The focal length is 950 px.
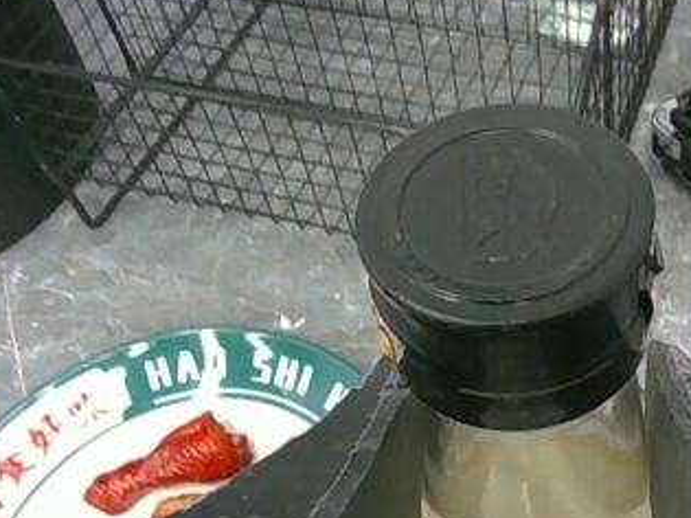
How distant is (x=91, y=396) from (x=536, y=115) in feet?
1.17

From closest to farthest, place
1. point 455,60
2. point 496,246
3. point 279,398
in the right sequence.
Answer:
point 496,246 → point 279,398 → point 455,60

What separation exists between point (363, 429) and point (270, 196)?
1.313 ft

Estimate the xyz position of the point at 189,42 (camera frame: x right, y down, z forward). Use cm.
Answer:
(-8.8, -12.8, 59.0)

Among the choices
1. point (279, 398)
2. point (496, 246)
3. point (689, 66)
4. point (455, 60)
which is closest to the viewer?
point (496, 246)

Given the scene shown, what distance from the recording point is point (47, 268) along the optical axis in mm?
505

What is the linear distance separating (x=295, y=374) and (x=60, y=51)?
206 millimetres

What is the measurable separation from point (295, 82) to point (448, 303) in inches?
18.82

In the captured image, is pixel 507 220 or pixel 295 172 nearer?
pixel 507 220

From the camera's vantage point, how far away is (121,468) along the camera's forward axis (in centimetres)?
40.0

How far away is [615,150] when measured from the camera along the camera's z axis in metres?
0.10

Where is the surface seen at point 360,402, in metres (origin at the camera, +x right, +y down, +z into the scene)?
(0.002, 0.017, 0.117)

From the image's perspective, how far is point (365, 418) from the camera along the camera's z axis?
0.365 feet

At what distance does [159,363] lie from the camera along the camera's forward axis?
0.43m

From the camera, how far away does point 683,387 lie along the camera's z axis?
0.374 ft

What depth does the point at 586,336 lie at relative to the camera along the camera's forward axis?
0.302 ft

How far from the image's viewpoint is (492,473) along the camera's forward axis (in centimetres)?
11.5

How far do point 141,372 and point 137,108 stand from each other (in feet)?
0.62

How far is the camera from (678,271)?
419 mm

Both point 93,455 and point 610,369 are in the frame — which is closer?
point 610,369

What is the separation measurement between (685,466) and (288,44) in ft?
1.68

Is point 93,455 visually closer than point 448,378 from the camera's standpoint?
No

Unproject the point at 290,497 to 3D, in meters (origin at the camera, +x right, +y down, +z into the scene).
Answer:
(-0.005, 0.022, 0.089)
